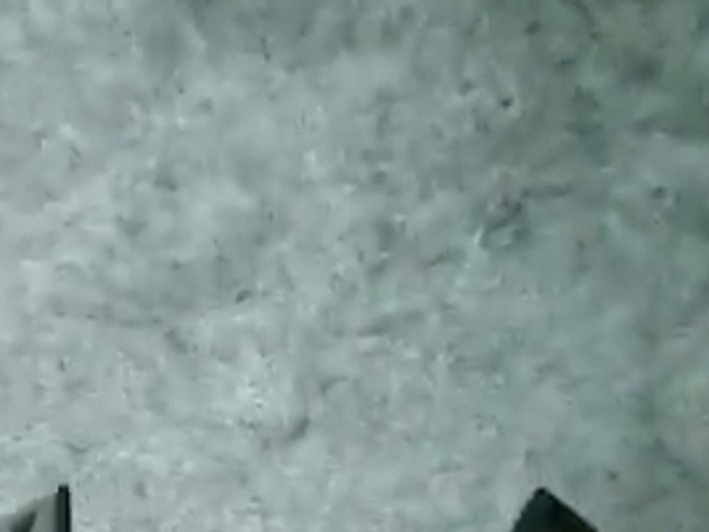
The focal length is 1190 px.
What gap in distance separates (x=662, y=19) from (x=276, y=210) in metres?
0.063

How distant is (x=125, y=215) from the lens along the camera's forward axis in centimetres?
18.2

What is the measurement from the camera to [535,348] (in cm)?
20.0

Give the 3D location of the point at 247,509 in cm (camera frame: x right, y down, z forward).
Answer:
(-1.8, 4.2, 20.2)

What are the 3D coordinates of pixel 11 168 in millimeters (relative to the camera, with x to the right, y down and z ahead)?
(-52, -15, 176)

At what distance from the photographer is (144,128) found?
17.8 cm

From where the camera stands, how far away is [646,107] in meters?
0.191

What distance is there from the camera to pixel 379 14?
178 millimetres

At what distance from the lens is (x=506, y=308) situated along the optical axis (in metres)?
0.197

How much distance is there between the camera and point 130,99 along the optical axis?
0.176 metres

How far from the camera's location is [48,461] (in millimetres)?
194

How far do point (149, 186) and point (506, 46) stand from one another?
57 millimetres

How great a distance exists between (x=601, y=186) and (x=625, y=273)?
0.016 metres

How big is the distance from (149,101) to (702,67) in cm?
8.3

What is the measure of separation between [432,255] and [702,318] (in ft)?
0.157

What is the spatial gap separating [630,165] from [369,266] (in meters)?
0.043

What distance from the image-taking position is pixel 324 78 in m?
0.180

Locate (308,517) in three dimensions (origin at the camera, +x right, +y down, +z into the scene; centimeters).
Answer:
(-0.8, 4.3, 20.4)
